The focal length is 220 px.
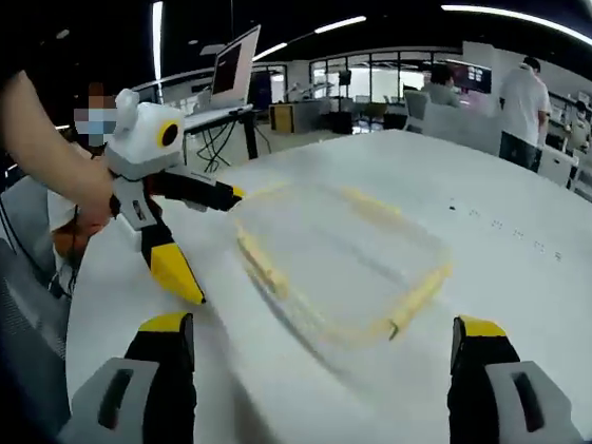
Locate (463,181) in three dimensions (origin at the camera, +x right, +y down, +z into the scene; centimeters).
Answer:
(37.1, -9.1, 39.1)

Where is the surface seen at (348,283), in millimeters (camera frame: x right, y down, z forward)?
(50, 59, 204)

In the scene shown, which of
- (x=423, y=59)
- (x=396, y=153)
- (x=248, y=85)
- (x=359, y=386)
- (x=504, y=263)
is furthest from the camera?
(x=423, y=59)

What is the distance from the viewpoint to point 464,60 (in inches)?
109.77

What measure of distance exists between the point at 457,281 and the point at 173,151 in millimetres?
319

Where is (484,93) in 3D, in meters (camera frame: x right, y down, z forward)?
(2.433, -1.730, 1.771)

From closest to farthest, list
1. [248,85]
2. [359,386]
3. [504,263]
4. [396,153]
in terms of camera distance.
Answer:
[359,386], [504,263], [248,85], [396,153]

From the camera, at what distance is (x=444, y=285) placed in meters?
0.184

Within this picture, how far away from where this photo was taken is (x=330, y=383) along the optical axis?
0.128m

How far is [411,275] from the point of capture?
0.658ft

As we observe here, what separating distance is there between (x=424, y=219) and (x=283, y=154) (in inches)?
18.12

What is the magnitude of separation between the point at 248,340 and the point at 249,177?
0.387 metres

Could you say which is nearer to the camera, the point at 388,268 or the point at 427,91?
the point at 388,268

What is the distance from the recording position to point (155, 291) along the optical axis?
218mm

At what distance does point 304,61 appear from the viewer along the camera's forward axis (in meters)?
5.175

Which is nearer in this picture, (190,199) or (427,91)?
(190,199)

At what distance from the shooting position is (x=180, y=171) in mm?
222

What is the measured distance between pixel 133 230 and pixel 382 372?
0.212m

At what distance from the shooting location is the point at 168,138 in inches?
6.81

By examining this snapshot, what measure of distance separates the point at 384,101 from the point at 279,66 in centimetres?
309.8

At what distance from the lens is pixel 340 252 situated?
24.4 cm

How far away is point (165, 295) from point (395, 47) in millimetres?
6211

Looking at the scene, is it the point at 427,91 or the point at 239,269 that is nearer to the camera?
the point at 239,269
